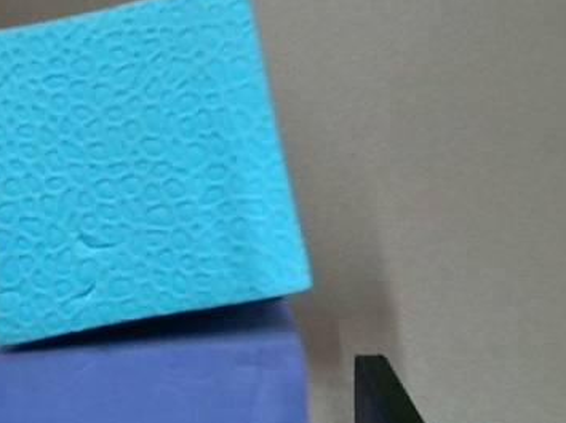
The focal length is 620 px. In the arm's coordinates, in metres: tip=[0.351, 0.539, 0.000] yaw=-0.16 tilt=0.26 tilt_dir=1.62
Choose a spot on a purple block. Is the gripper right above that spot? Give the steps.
Purple block: at (170, 419)
Spot straight below the gripper: (174, 367)
Error right in the picture: about 0.006 m
Error up in the picture: about 0.003 m
Picture right, in the arm's axes = (cos(yaw), sin(yaw)) = (cos(-0.16), sin(-0.16)) = (0.987, -0.159)
Picture up, in the arm's axes = (-sin(yaw), cos(yaw)) = (0.159, 0.987)
Move = error right * picture right + error up * picture up = 0.006 * (0.987, -0.159) + 0.003 * (0.159, 0.987) = (0.006, 0.002) m
Goal = tip + move = (0.351, 0.539) + (0.006, 0.002) = (0.357, 0.541) m
Length of the move = sqrt(0.006^2 + 0.002^2) = 0.006 m
Lined up (within 0.02 m)? 0.006 < 0.02, so yes
